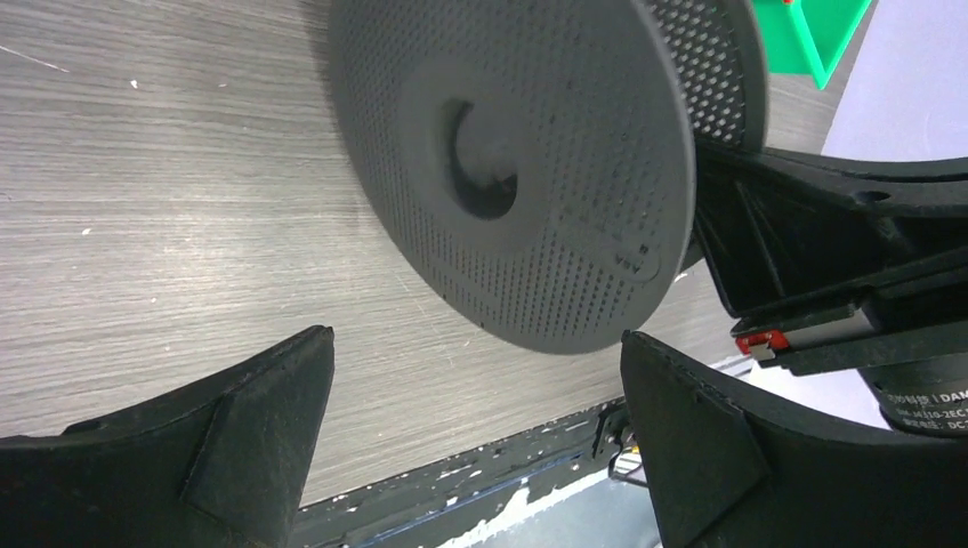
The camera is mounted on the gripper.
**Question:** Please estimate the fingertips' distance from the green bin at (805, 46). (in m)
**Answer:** Roughly 0.439 metres.

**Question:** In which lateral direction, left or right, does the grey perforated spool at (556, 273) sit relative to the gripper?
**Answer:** I'm going with right.

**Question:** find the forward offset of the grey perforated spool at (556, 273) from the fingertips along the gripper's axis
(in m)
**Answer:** Around 0.046 metres forward.

